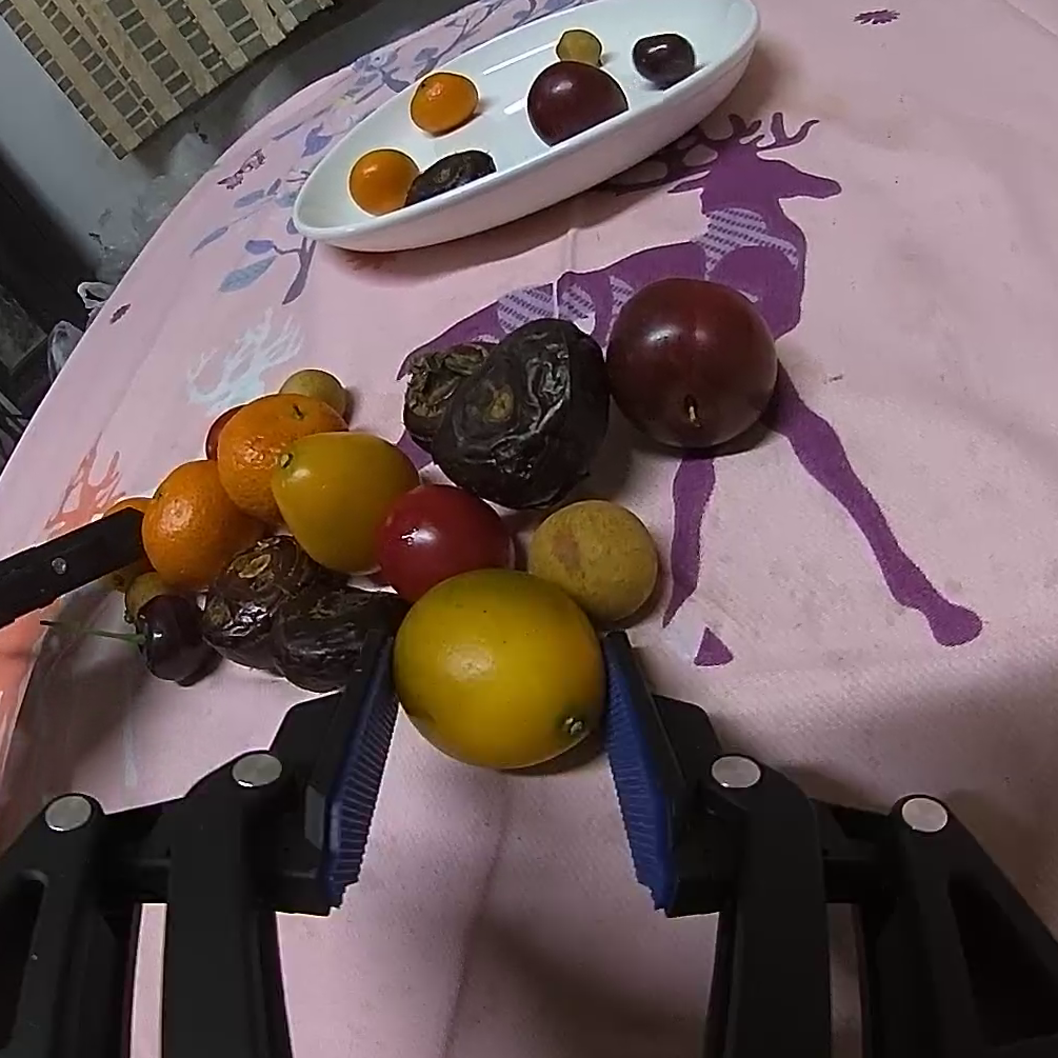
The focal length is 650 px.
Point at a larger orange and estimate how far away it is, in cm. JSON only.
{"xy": [258, 436], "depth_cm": 18.5}
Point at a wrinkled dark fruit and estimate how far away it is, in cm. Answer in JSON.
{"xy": [521, 431], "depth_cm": 13.8}
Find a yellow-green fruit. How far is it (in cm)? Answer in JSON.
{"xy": [591, 550], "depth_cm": 12.5}
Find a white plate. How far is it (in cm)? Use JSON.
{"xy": [533, 174], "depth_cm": 20.2}
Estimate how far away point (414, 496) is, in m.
0.15
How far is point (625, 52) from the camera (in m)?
0.31
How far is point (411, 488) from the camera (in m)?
0.17
